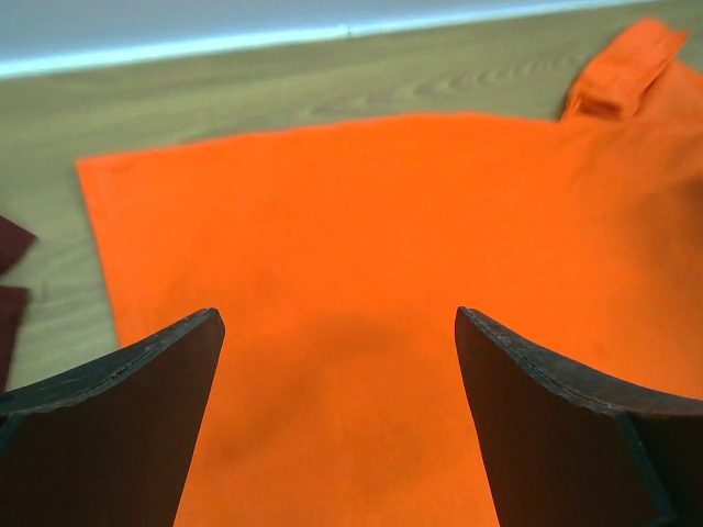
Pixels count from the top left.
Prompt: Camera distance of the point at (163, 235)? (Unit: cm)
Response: ~26.9 cm.

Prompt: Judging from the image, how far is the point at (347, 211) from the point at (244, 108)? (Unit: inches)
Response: ~4.2 in.

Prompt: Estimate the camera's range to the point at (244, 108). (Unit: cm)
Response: ~31.1 cm.

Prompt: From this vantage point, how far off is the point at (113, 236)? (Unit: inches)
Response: ~10.4 in.

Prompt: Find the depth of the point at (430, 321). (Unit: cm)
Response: ~29.4 cm.

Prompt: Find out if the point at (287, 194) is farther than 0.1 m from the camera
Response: Yes.

